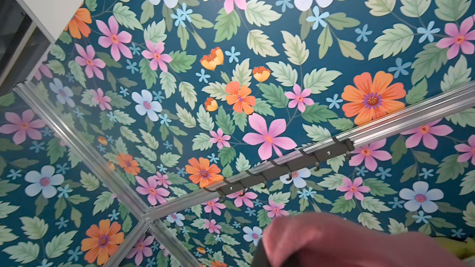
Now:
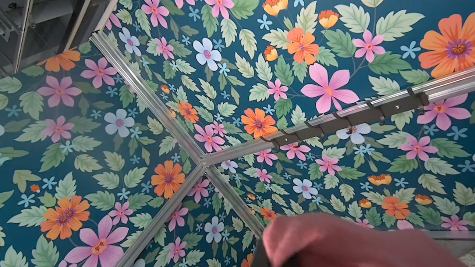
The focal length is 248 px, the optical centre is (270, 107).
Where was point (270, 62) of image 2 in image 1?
[211, 112]
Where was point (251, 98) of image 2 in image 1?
[195, 147]
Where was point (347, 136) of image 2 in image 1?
[290, 181]
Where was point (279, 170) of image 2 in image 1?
[228, 219]
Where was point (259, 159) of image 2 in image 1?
[207, 209]
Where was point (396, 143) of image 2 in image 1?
[334, 185]
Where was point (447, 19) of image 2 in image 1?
[360, 76]
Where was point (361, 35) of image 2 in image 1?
[291, 88]
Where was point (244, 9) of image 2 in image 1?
[182, 63]
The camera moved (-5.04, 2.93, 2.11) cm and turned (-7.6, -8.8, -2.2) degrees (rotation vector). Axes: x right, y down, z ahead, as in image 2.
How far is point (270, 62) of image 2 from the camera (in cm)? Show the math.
Match in image 1: (211, 112)
Lens distortion: small
With the camera's turn undone = (211, 112) rotated by (7.6, 8.8, 2.2) degrees = (250, 78)
Shift in x = 250 - 270 = -20 px
Pixels from centre = 250 - 270 = -20 px
Depth = (focal length * move right - pixels from centre * move ahead) / shift = (248 * (-5.04) - (-20) * 2.11) / (-20) = (-1249.92 - (-42.2)) / (-20) = -1207.72 / (-20) = 60.4 cm
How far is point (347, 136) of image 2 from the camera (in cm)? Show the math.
Match in image 1: (290, 181)
Lens distortion: small, but non-square pixels can throw off triangulation
Depth: about 64.0 cm
